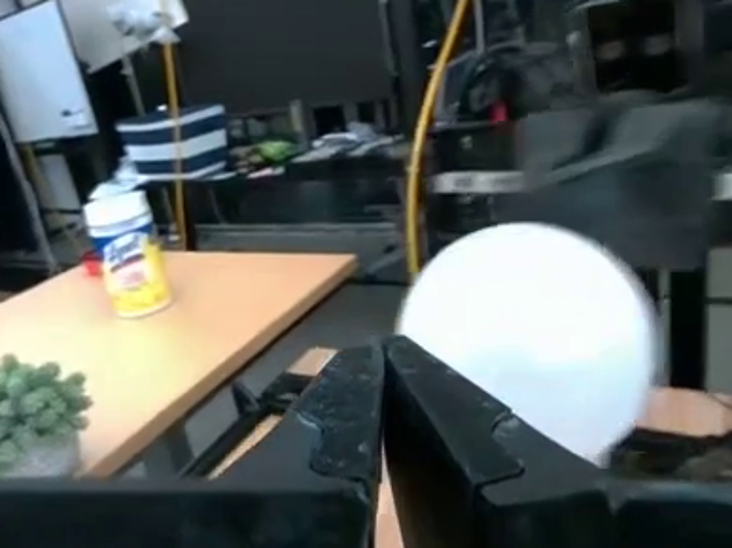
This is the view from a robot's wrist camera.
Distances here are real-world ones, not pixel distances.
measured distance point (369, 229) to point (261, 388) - 2.61m
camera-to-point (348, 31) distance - 3.26m
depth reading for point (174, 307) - 1.10m
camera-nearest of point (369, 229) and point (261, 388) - point (261, 388)
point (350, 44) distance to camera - 3.29m
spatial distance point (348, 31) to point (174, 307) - 2.57m
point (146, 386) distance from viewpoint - 0.84m
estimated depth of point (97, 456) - 0.69m
